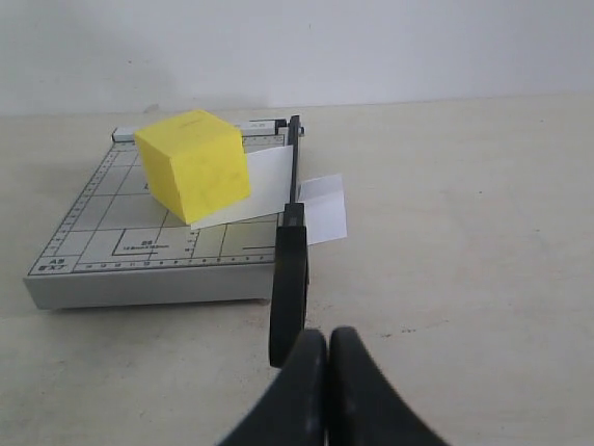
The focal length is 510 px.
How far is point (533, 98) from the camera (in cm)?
66.4
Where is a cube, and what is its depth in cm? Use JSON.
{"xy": [192, 151], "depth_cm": 37.4}
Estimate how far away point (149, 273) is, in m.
0.359
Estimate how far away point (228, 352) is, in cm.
34.5
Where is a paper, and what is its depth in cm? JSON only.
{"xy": [268, 165], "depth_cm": 47.1}
